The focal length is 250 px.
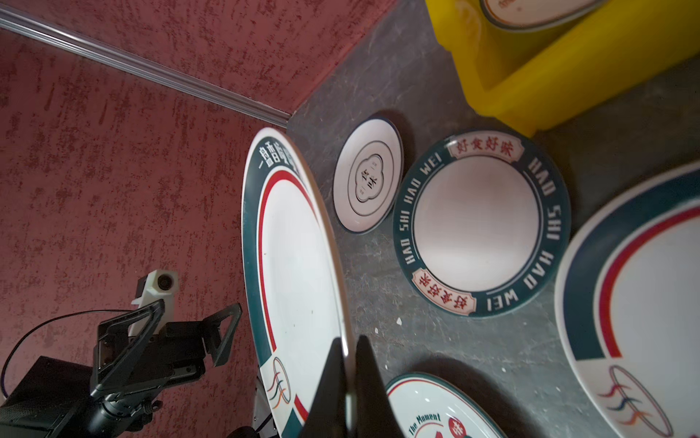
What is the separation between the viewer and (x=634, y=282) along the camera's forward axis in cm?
16.0

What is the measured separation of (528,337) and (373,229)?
0.21 m

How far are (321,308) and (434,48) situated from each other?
35.5 centimetres

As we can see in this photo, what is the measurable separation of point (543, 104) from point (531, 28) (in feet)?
0.25

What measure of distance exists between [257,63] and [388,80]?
391 mm

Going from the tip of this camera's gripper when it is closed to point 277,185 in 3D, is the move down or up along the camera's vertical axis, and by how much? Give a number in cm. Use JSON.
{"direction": "up", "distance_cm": 6.7}

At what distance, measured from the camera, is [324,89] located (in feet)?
1.98

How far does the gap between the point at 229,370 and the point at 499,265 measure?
0.77 meters

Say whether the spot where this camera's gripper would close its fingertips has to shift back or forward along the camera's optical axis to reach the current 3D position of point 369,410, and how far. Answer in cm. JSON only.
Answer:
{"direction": "back", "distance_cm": 3.4}

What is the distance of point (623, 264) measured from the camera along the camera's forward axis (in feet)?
0.54

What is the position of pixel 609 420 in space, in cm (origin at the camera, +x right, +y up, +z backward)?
(16.5, -12.2, -15.3)

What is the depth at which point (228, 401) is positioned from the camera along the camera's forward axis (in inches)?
27.17

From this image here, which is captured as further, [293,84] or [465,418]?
[293,84]

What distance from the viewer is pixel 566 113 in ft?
0.62

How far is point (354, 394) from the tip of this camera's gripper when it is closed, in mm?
29

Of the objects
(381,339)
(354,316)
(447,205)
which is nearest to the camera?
(447,205)

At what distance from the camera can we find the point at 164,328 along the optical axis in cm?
31.6

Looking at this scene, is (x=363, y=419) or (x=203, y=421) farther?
(x=203, y=421)

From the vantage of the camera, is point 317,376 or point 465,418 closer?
point 317,376

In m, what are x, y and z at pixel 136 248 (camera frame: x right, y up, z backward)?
(-0.519, -0.082, -0.608)

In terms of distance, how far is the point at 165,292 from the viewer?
0.34m

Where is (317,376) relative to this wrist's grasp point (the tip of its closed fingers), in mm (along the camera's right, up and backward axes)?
(-15, -35, -43)

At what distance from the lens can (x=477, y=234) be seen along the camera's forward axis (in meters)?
0.25

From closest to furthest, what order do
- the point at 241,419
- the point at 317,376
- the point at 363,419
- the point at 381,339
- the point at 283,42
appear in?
the point at 363,419
the point at 317,376
the point at 381,339
the point at 283,42
the point at 241,419

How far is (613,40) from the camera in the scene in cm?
12.4

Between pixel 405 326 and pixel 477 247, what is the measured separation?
5.35 inches

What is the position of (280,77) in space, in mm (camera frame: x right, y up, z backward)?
(-177, 344, -667)
